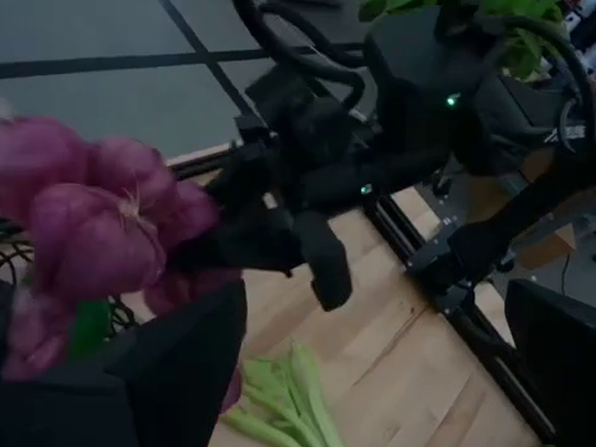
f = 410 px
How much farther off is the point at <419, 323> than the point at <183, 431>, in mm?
634 mm
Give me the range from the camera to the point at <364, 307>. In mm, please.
669 mm
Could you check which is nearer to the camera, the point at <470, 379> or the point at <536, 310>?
the point at <536, 310>
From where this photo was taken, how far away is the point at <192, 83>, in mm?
1974 mm
